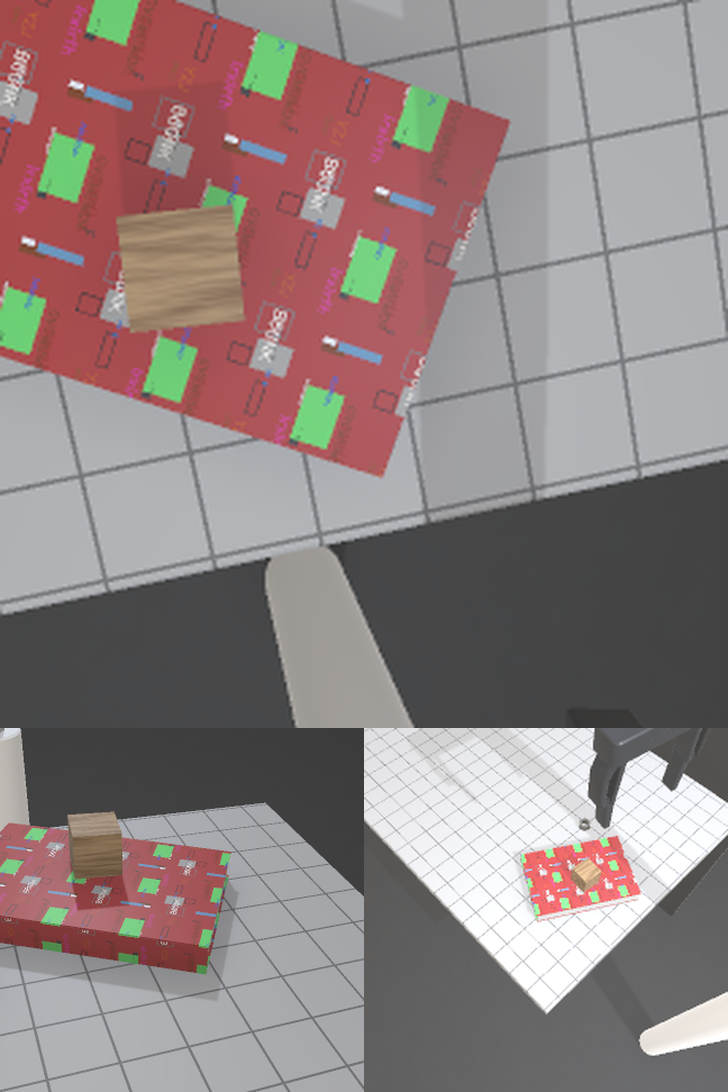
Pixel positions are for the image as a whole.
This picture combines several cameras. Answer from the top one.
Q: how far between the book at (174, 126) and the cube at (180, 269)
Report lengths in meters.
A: ~0.069 meters
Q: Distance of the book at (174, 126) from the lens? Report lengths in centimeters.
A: It's about 41.1 centimeters away.
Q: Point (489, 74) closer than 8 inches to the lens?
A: no
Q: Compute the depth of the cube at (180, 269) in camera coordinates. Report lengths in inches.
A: The cube at (180, 269) sits about 14.9 inches away.
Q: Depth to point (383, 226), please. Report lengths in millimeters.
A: About 430 millimeters from the camera.
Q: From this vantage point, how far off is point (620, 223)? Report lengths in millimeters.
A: Its depth is about 476 millimeters.
